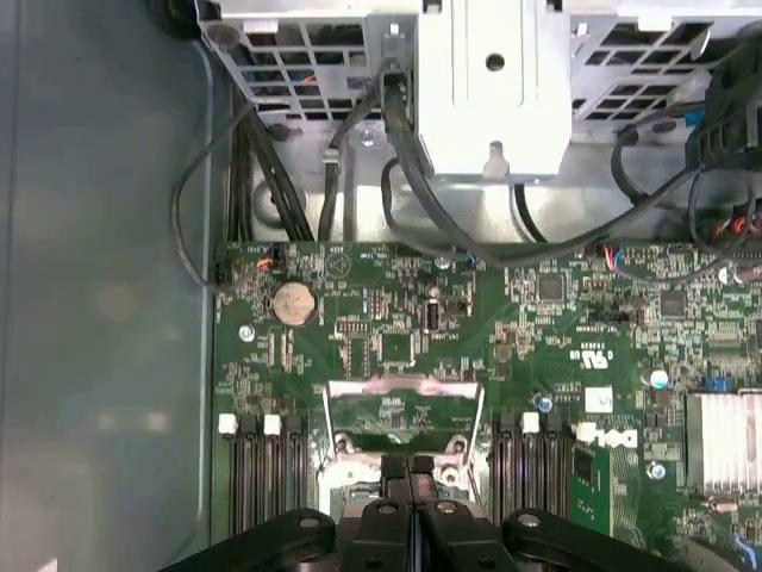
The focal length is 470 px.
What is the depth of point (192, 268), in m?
0.195
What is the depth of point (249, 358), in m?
0.228
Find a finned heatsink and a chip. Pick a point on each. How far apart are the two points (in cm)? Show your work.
Finned heatsink: pixel (723, 431), depth ≈ 21.1 cm
Chip: pixel (551, 283), depth ≈ 22.6 cm
Offset across the image ≈ 9.9 cm
Depth offset = 22.6 - 21.1 = 1.5 cm
Distance = √(offset across the image² + depth offset²) = √(9.9² + 1.5²) = 10.0 cm
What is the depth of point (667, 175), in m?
0.241
